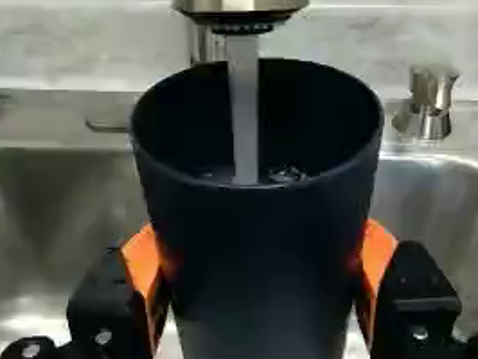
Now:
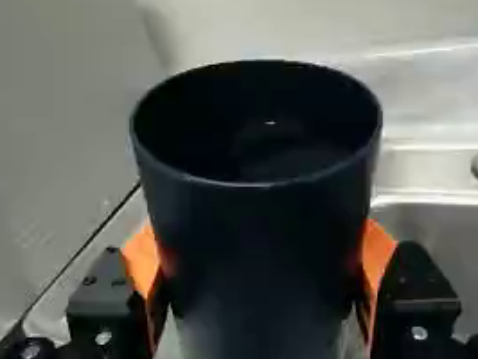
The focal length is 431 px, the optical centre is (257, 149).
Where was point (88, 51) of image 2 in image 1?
out of view
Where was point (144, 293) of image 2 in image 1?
on the gripper
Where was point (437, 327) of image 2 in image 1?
on the gripper
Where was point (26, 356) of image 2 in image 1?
on the gripper
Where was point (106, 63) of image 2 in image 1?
out of view
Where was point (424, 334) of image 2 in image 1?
on the gripper
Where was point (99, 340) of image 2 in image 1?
on the gripper
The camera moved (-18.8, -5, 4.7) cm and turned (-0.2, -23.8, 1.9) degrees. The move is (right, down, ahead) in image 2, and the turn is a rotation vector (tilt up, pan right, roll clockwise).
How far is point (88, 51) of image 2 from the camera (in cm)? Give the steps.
In image 1: out of view, so can't triangulate
Depth: about 43.5 cm
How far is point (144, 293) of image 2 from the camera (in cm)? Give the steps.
In image 1: it moves with the camera, so can't triangulate
Depth: about 13.6 cm
